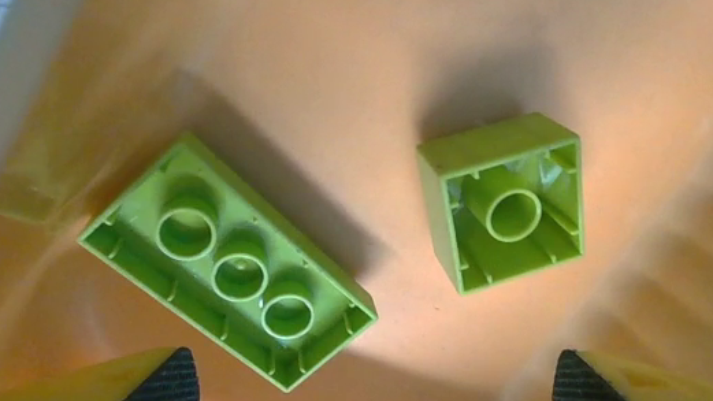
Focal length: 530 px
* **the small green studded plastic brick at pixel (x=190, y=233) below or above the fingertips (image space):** above
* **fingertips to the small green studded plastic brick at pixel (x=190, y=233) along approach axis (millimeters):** 32
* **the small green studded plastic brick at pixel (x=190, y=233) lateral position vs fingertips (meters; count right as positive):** -0.041
